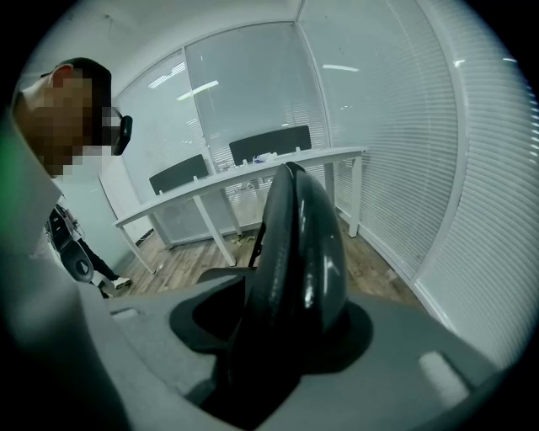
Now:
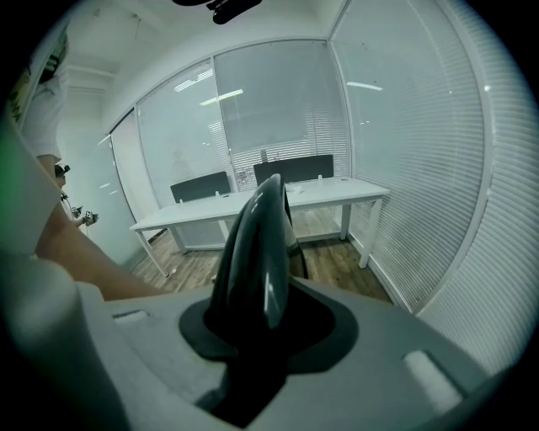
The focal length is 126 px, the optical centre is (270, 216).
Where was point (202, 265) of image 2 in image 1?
[188, 256]
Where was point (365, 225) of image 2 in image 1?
[349, 197]
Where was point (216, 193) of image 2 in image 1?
[194, 177]
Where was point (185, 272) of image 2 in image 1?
[172, 266]
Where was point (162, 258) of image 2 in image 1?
[149, 257]
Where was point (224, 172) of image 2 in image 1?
[201, 157]
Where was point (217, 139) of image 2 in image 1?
[192, 124]
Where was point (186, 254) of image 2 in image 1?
[172, 249]
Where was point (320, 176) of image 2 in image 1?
[298, 148]
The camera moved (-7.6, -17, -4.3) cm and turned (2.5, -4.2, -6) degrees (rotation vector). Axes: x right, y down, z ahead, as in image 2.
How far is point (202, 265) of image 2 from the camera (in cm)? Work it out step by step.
In image 1: (188, 256)
Lens distortion: too large to triangulate
Depth: about 142.6 cm
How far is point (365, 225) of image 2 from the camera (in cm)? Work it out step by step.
In image 1: (349, 197)
Lens distortion: too large to triangulate
Depth: about 110.7 cm
